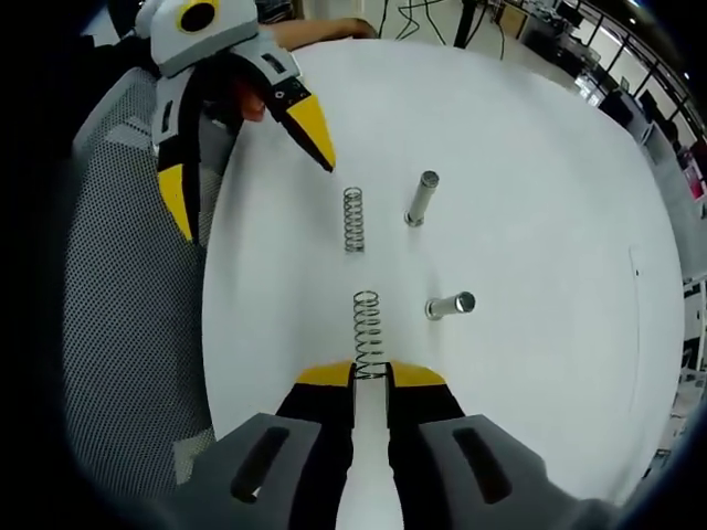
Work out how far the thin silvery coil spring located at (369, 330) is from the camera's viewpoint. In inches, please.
~6.5 inches

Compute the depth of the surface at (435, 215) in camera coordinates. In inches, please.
~7.5 inches

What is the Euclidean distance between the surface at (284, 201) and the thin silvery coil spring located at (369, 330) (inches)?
~5.3 inches

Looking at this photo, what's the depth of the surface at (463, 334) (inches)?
~6.4 inches

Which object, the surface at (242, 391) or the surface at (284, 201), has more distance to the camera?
the surface at (284, 201)

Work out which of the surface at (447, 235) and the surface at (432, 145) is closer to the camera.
the surface at (447, 235)

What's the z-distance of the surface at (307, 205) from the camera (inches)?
~7.8 inches

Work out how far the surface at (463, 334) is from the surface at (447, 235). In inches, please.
~3.2 inches

